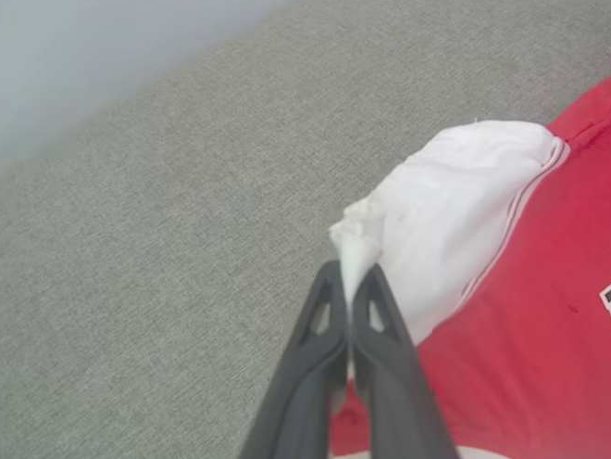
| camera depth of pixel <378, 15> | 14.2 inches |
| camera depth of pixel <343, 37> | 14.0 inches |
| camera depth of pixel <280, 293> | 9.7 inches |
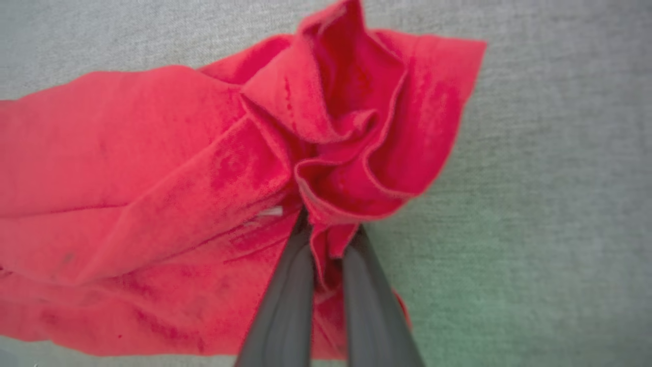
| camera depth of pixel <51, 164> | 4.6 inches |
| camera depth of pixel <585, 176> | 3.0 inches |
| camera depth of pixel <533, 70> | 3.2 inches |
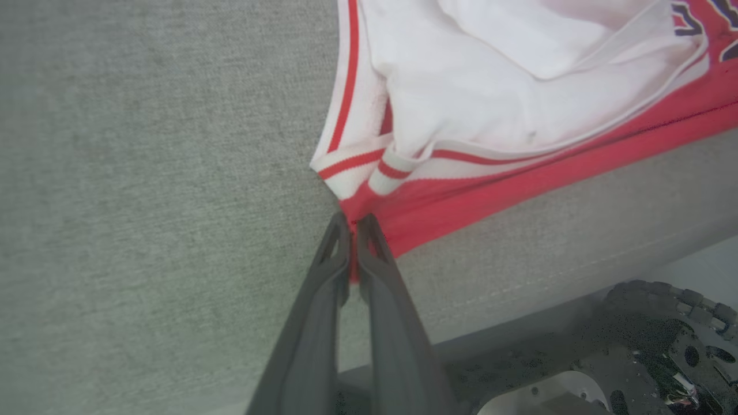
| camera depth of pixel <613, 191> | 4.9 inches |
| camera depth of pixel <214, 225> | 3.9 inches |
| camera depth of pixel <456, 29> | 4.6 inches |
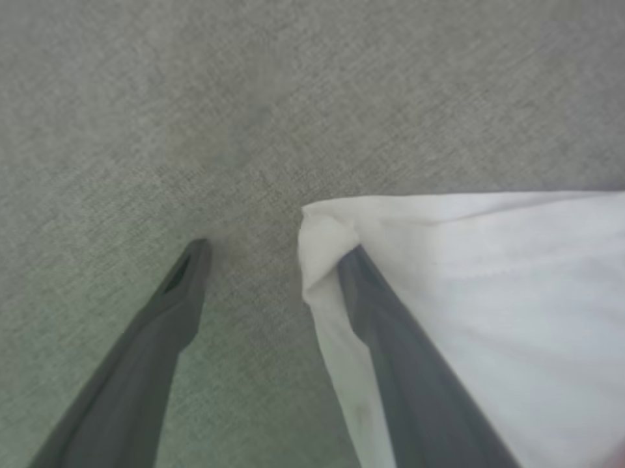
| camera depth of pixel <402, 287> | 3.9 inches |
| camera depth of pixel <254, 306> | 3.8 inches |
| camera depth of pixel <254, 351> | 3.9 inches |
